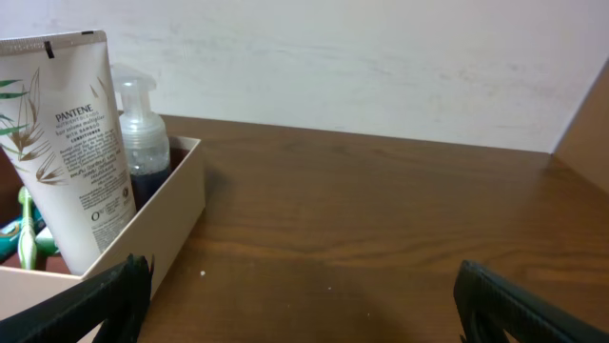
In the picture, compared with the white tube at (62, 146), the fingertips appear lower.
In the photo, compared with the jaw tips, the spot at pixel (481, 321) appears lower.
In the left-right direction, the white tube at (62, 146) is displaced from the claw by 13.7 centimeters left.
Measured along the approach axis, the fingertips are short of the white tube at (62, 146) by 9.1 centimeters.
